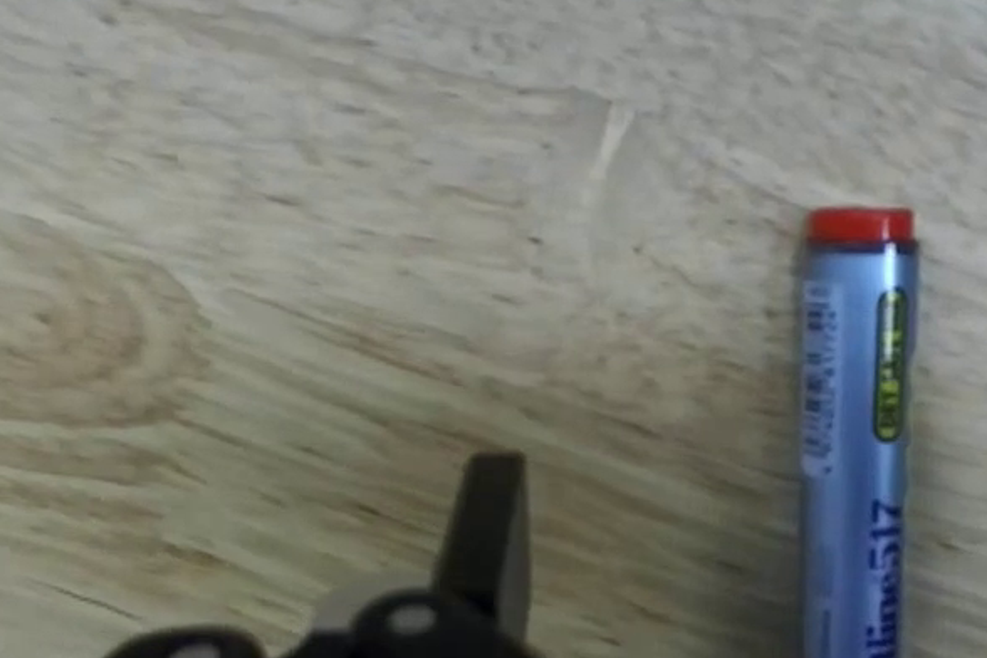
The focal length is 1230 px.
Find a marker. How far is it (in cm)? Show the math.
Pixel: (858, 454)
Opposite edges: (803, 485), (907, 485)
Size in the image = 907 - 803 = 104 px
Actual size ~ 1.7 cm
Distance from the camera = focal length * actual size / size in the image = 1230 * 1.7 / 104 = 20.1 cm
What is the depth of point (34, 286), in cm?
20.8
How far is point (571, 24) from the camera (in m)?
0.206
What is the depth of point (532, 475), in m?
0.215
